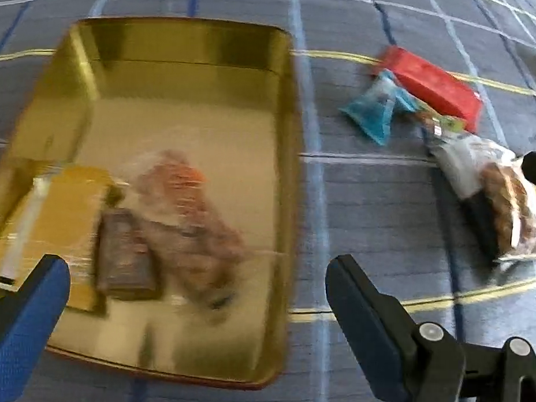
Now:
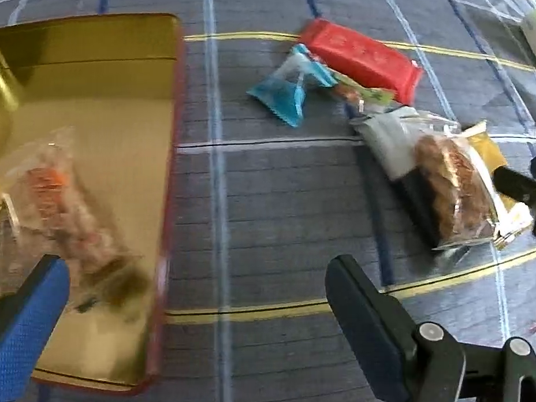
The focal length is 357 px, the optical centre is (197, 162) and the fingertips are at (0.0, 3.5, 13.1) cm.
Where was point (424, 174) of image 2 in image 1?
[488, 196]
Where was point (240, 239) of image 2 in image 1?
[338, 245]
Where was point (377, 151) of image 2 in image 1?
[449, 173]
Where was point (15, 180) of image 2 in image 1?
[136, 174]
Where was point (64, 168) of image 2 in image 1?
[197, 166]
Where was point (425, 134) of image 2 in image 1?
[490, 160]
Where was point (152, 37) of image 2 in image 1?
[257, 47]
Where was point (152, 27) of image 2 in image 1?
[263, 37]
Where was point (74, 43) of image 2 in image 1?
[177, 43]
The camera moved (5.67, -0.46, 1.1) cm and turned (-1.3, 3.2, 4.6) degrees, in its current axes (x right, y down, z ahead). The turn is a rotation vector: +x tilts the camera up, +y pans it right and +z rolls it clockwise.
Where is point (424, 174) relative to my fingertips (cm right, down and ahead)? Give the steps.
In image 1: (488, 196)
Lens distortion: too large to triangulate
Depth: about 19.9 cm
Right of the camera: about 14.8 cm
Down from the camera: about 0.8 cm
Offset = (right, down, depth) - fingertips = (14.8, 0.8, 19.9) - (0.0, 3.5, 13.1) = (14.8, -2.7, 6.8) cm
Is that point where the fingertips would close? no
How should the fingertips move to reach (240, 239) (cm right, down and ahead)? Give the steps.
In image 1: (338, 245)
Lens distortion: too large to triangulate
Depth: about 20.8 cm
Right of the camera = (x - centre x) * depth / focal length = (240 - 197) * 20.8 / 357 = 2.5 cm
Down from the camera = (y - centre y) * depth / focal length = (239 - 162) * 20.8 / 357 = 4.5 cm
Offset = (right, down, depth) - fingertips = (2.5, 4.5, 20.8) - (0.0, 3.5, 13.1) = (2.5, 1.0, 7.7) cm
Is that point where the fingertips would close? no
